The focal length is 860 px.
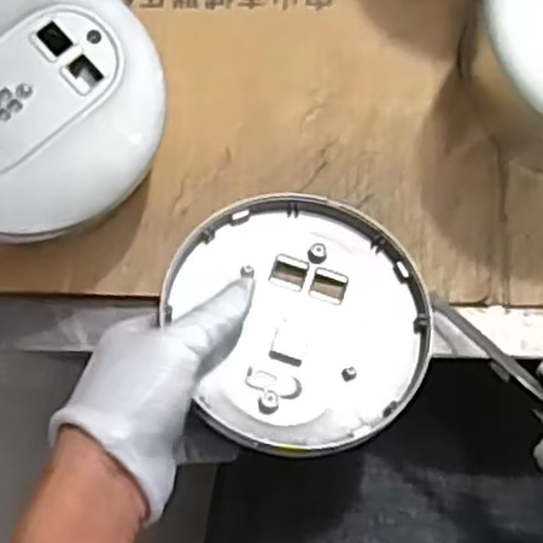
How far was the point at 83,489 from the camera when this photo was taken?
0.367 meters

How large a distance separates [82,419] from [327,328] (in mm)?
134

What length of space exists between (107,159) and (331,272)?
13.1 cm

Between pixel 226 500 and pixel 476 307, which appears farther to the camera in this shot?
pixel 226 500

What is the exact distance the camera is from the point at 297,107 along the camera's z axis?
47.9 cm

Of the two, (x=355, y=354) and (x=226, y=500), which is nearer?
(x=355, y=354)

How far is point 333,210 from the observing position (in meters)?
0.464

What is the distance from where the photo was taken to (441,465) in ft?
1.783

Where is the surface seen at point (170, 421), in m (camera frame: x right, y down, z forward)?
(-0.044, 0.065, 0.391)

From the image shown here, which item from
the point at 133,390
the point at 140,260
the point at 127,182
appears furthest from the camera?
the point at 140,260

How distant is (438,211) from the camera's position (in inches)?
18.31

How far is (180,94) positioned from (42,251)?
0.381 feet

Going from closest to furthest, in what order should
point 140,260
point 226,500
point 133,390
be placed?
point 133,390
point 140,260
point 226,500

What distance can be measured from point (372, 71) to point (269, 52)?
0.061m

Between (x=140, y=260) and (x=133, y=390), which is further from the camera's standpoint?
(x=140, y=260)

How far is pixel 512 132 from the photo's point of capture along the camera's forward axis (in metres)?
0.463

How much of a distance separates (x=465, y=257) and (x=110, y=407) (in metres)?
0.203

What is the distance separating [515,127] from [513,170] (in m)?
0.024

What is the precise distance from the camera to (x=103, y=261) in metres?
0.468

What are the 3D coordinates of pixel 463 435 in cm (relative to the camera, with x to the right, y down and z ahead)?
(12.1, 10.1, 54.4)

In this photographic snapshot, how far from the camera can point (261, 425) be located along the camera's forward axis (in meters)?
0.419

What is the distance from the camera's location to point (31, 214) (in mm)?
412

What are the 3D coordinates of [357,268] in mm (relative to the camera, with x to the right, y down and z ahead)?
(46, -3, 459)
